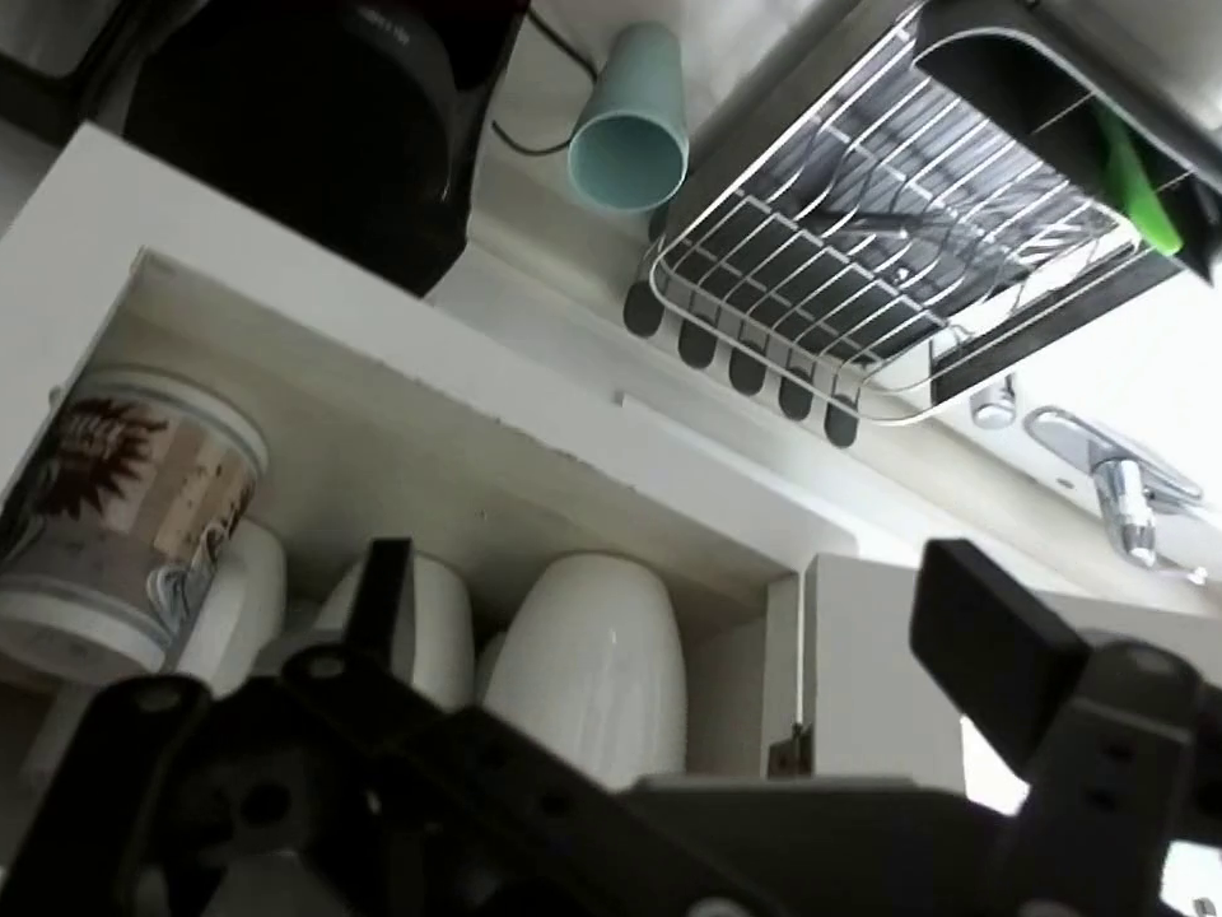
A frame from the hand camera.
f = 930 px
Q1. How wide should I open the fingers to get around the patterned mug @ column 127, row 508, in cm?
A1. Approx. 8.4 cm

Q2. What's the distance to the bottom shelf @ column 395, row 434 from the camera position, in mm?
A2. Approx. 383 mm

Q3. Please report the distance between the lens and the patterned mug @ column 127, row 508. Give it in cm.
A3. Approx. 37.1 cm

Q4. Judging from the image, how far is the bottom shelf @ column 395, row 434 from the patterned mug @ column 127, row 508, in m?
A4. Approx. 0.110 m

